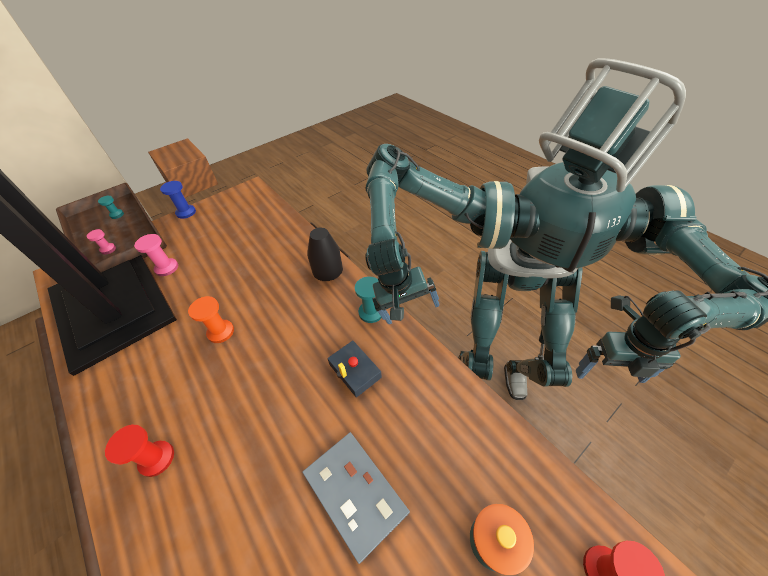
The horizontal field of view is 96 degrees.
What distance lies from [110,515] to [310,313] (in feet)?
2.18

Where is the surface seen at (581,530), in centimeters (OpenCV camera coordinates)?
(41.6, 51.1, 73.4)

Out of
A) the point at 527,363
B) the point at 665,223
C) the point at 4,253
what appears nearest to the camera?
the point at 665,223

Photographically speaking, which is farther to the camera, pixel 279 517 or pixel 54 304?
pixel 54 304

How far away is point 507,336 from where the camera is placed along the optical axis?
6.512 ft

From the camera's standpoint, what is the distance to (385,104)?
4.00 metres

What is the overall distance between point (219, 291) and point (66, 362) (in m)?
0.45

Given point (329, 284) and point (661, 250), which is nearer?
point (661, 250)

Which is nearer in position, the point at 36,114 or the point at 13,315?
the point at 36,114

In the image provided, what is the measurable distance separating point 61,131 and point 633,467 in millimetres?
3234

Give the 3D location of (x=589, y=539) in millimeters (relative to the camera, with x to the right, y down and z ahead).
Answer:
(427, 523, 724)

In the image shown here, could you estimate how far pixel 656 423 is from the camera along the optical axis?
5.423 ft

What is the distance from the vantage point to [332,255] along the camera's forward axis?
44.83 inches

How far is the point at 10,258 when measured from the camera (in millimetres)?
1995

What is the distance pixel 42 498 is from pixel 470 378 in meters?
1.96

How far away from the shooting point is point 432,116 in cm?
376.7

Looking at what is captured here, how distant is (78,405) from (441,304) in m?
1.70

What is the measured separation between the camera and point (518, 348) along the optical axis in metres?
1.93

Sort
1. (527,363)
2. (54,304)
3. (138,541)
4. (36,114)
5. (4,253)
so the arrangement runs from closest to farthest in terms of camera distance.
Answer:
(138,541) → (54,304) → (527,363) → (36,114) → (4,253)

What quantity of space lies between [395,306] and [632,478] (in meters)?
1.55

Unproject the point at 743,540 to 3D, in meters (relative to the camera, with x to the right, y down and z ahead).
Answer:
(1.405, 0.987, 1.362)

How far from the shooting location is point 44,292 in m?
1.22

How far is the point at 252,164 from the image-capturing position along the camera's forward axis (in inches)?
128.61
